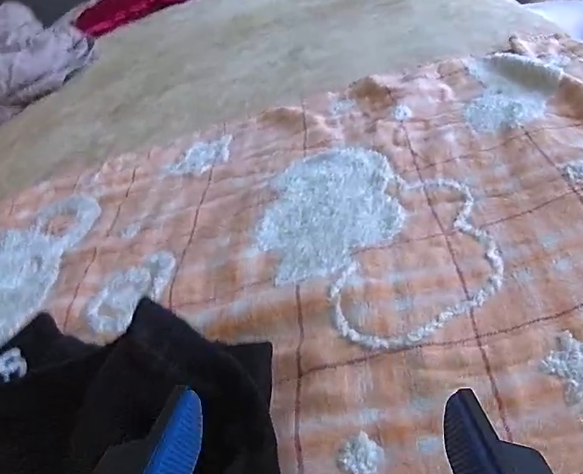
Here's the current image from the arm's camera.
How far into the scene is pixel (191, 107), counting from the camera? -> Depth: 56.7 cm.
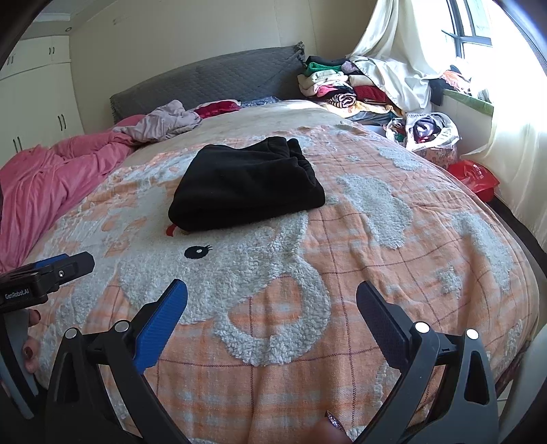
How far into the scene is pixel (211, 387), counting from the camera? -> Depth: 11.4 cm.
